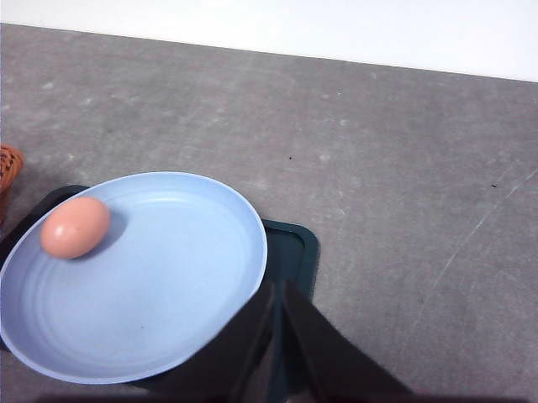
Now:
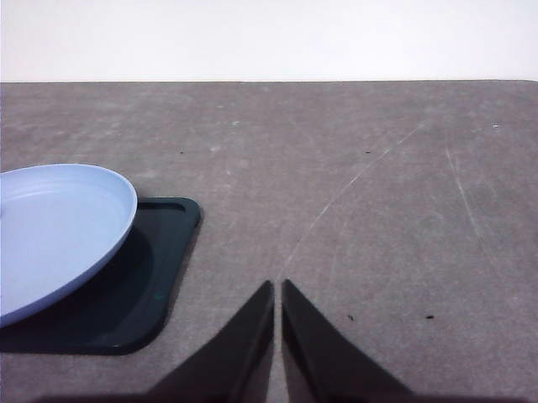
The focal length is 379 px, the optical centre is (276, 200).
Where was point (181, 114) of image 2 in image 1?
[286, 103]
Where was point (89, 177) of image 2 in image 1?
[211, 192]
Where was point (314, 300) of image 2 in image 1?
[444, 384]
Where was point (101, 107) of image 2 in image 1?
[203, 83]
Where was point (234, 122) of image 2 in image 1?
[341, 121]
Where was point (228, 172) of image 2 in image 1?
[340, 193]
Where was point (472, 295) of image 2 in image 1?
out of view
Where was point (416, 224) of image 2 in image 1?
out of view
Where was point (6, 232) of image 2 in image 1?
[135, 243]
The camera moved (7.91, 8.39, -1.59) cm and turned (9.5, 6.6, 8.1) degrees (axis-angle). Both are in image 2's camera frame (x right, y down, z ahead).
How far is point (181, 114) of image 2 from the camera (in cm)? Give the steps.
Match in image 1: (286, 103)
Lens distortion: small
With the camera's turn undone = (286, 103) rotated by (-9.5, -6.6, -8.1) degrees = (234, 170)
Parallax in y = 170 - 114 = 56 px
Pixels from centre = 170 - 200 = -30 px
Depth = (focal length * move down - pixels from centre * move ahead) / parallax = (379 * 8.39 - (-30) * (-1.59)) / 56 = (3179.81 - 47.7) / 56 = 3132.11 / 56 = 55.9 cm
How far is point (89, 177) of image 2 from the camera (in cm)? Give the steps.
Match in image 1: (211, 192)
Lens distortion: small
With the camera's turn undone = (211, 192) rotated by (-9.5, -6.6, -8.1) degrees = (168, 269)
Parallax in y = 269 - 177 = 92 px
Pixels from centre = 269 - 200 = 69 px
Depth = (focal length * move down - pixels from centre * move ahead) / parallax = (379 * 8.39 - 69 * (-1.59)) / 92 = (3179.81 - (-109.71)) / 92 = 3289.52 / 92 = 35.8 cm
